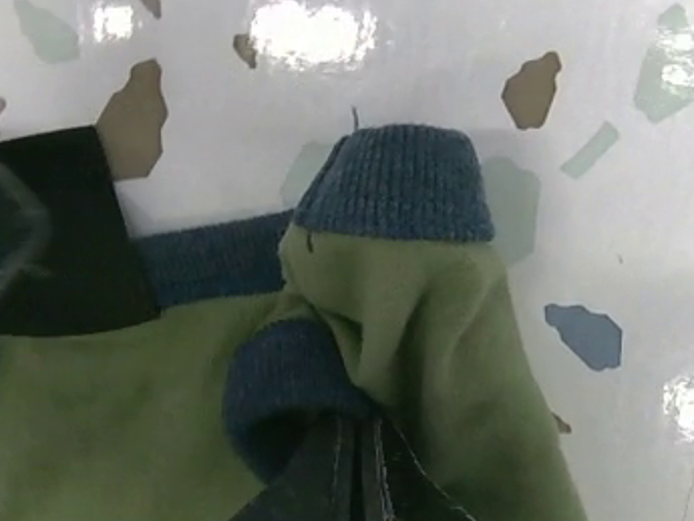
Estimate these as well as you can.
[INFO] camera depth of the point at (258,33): 14.1 centimeters
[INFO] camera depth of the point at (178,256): 15.0 centimeters
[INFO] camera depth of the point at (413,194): 11.8 centimeters
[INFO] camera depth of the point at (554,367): 14.0 centimeters
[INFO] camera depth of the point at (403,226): 11.6 centimeters
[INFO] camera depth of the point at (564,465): 13.5 centimeters
